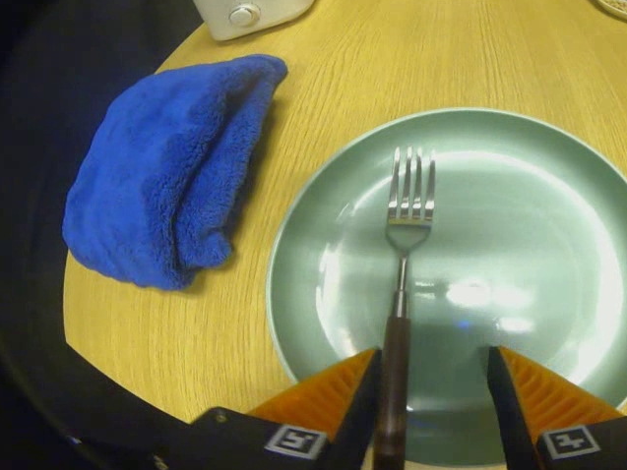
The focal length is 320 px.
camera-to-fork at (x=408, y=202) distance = 152 mm.
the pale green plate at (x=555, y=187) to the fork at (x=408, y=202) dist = 81 mm.
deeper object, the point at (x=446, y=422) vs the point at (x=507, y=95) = The point at (x=507, y=95).
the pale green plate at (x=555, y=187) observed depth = 128 mm.
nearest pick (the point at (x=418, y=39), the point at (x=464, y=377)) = The point at (x=464, y=377).
